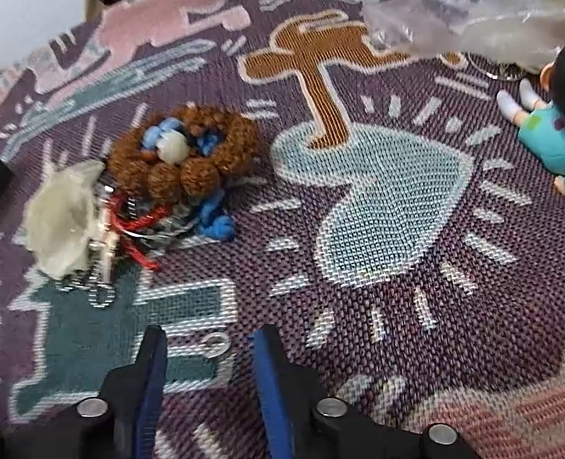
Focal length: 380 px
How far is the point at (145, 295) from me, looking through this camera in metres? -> 0.174 m
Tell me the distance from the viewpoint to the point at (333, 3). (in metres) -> 0.330 m
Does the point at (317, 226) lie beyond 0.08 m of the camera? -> yes
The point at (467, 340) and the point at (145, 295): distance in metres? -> 0.149 m
